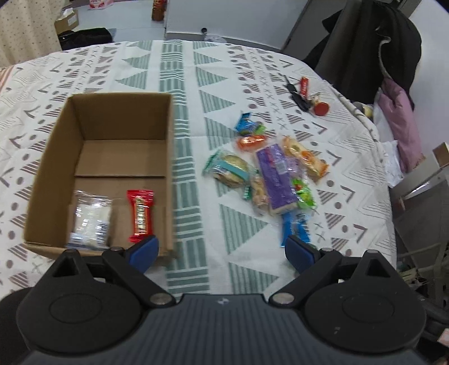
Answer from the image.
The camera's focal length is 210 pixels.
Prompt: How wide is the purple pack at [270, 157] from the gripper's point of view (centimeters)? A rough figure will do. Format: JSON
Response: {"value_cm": 4}

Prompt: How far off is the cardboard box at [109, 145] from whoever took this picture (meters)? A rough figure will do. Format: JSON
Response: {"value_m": 0.29}

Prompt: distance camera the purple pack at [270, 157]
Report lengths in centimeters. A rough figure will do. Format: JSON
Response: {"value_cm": 33}

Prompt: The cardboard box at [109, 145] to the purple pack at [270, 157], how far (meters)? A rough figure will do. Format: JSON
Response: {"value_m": 0.26}

